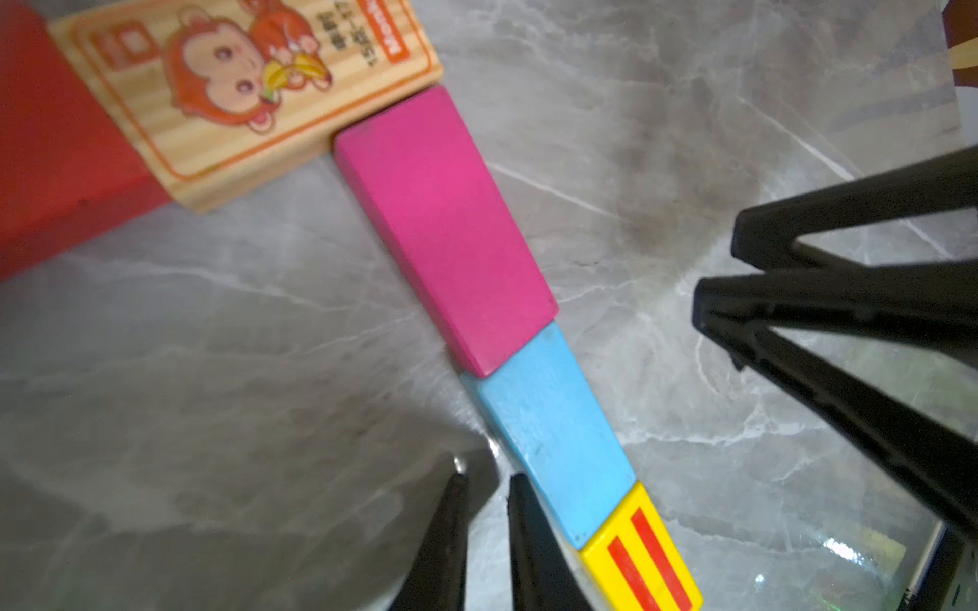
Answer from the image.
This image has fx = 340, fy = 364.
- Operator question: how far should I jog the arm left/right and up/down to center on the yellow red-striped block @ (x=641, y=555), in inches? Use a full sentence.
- The sideways and vertical offset from the gripper's axis to the yellow red-striped block @ (x=641, y=555) is 1.9 inches to the right and 1.1 inches down.
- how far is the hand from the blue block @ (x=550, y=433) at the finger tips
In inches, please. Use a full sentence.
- Right now, the blue block @ (x=550, y=433) is 1.0 inches from the gripper tips.
